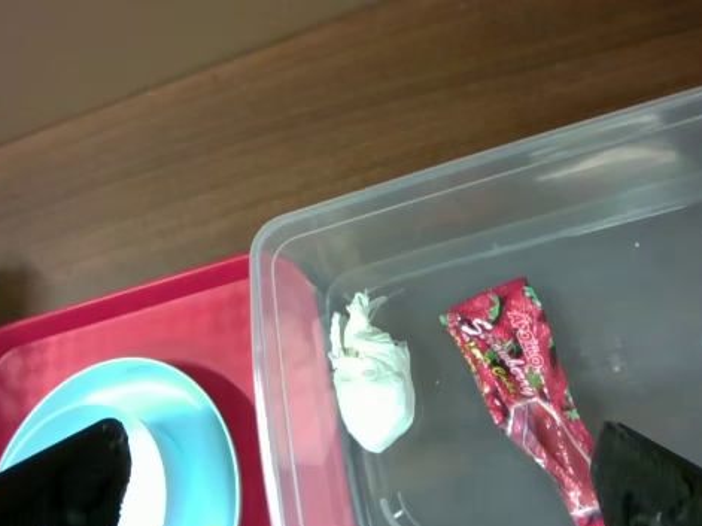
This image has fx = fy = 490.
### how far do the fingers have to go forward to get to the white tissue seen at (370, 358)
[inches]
6.1 in

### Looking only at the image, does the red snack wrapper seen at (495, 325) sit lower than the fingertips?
no

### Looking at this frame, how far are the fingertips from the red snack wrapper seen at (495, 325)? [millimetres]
202 mm

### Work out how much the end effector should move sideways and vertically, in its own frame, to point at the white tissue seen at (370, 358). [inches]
right by 0.2 in; down by 3.5 in

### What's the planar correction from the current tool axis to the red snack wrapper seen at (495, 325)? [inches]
right by 3.0 in; down by 3.0 in

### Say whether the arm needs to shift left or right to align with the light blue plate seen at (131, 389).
left

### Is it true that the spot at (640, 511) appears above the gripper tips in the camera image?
no

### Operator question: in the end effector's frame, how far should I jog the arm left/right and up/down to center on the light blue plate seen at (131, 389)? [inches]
left by 6.3 in; down by 5.8 in

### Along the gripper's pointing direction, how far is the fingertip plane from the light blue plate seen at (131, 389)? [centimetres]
19.7 cm

